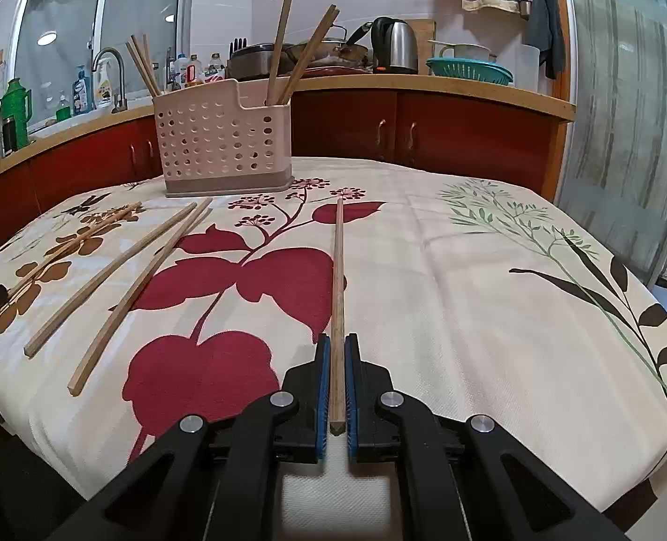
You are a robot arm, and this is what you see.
[INFO] the spot at pixel (521, 332) compared to the spot at pixel (279, 99), nearer: the spot at pixel (521, 332)
[INFO] the spot at pixel (444, 230) z distance from camera: 24.5 centimeters
[INFO] measured distance the spot at pixel (521, 332) to the spot at pixel (550, 256): 12.8 centimeters
[INFO] est. distance the spot at pixel (380, 351) to the spot at pixel (444, 230): 15.6 centimeters
[INFO] the spot at pixel (395, 411) distance from lens: 6.8 centimeters
